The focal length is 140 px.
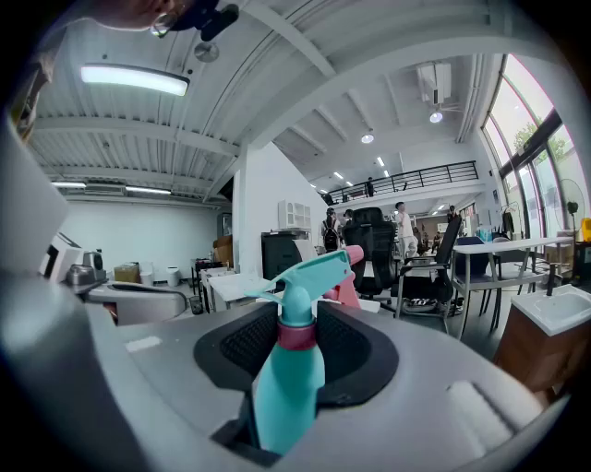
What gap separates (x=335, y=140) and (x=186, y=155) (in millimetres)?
6122

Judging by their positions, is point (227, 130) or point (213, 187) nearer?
point (227, 130)

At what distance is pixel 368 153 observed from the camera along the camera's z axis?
5.341m

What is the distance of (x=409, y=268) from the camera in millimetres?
854

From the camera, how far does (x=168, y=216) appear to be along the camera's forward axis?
11.329 ft

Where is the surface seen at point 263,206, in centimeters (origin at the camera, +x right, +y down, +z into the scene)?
(-75.6, -60.0, 297.8)

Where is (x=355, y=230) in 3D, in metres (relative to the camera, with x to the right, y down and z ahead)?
(0.554, -0.032, 1.303)

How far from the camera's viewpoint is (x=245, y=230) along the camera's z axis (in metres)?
1.748

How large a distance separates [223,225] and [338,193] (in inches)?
238.87

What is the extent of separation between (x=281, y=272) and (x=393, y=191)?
17.870 feet

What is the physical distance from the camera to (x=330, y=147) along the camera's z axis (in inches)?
248.67

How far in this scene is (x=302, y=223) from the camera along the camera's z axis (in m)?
3.601

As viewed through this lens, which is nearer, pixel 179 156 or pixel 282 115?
pixel 282 115

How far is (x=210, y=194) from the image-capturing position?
3.527 metres

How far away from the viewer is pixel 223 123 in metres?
1.531

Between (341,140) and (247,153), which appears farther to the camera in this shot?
(341,140)

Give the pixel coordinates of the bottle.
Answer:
(288, 374)

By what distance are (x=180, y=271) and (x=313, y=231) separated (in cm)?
445.6
